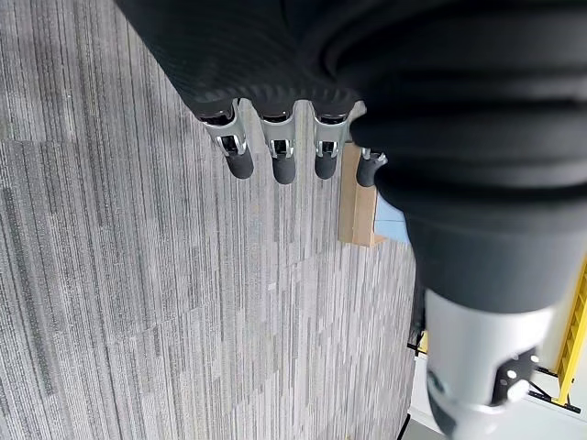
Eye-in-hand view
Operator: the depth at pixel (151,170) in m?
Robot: Roughly 0.553 m
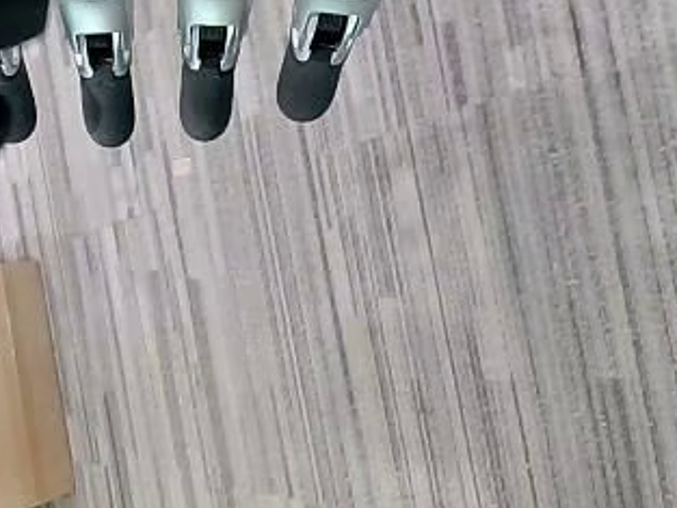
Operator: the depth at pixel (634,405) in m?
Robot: Roughly 0.587 m
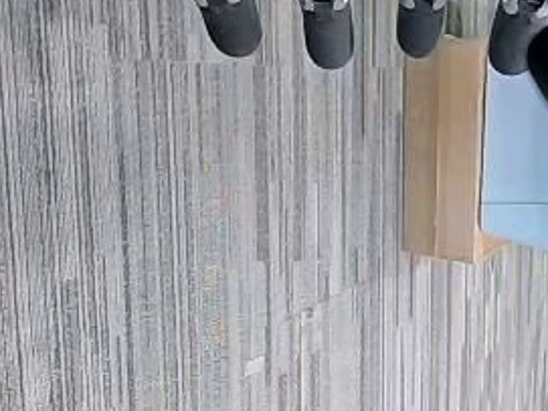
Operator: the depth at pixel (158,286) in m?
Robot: Roughly 0.747 m
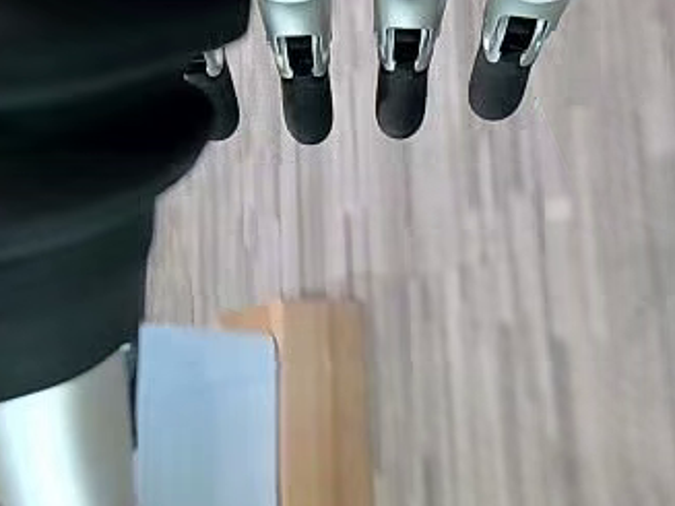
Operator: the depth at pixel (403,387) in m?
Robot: Roughly 0.954 m
